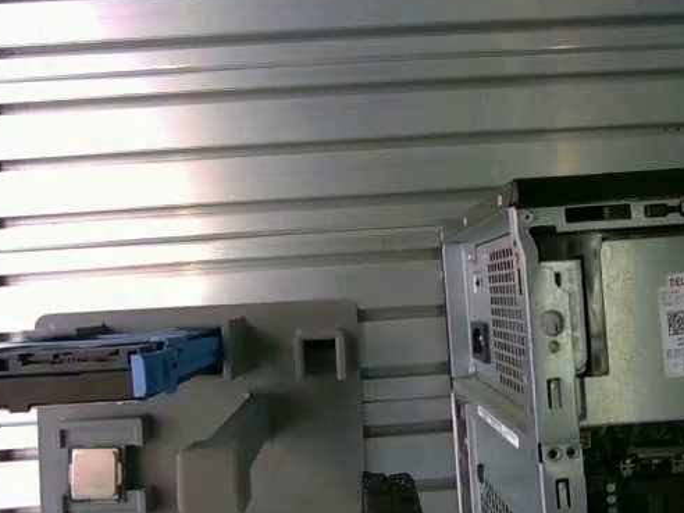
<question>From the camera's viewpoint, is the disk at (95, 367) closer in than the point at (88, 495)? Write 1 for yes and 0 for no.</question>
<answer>1</answer>
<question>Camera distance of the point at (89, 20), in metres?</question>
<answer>0.393</answer>
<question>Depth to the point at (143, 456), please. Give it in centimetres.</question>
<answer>36.3</answer>
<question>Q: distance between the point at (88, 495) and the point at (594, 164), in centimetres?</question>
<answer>40.7</answer>
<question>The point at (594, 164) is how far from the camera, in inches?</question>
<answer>15.1</answer>
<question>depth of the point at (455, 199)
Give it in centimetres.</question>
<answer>38.3</answer>
